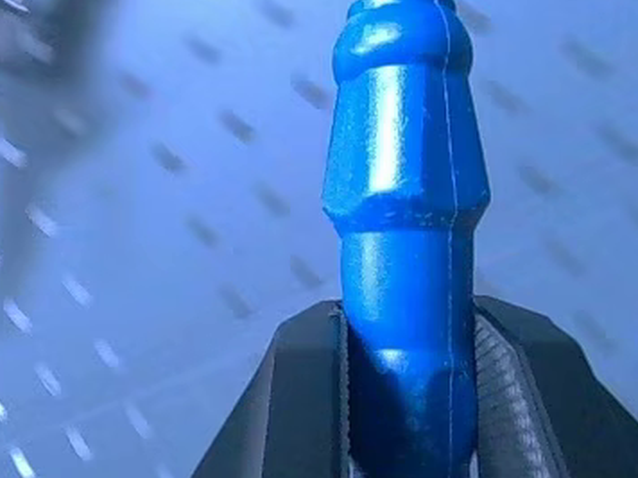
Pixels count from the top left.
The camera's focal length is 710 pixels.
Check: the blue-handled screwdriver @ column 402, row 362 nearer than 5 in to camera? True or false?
true
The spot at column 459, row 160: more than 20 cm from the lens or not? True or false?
false
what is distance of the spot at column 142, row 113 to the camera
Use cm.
19.5 cm
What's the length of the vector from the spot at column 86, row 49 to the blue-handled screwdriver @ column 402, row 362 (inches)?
5.7 in
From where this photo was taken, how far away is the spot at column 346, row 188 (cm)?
9.3 cm
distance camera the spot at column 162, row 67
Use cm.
19.2 cm
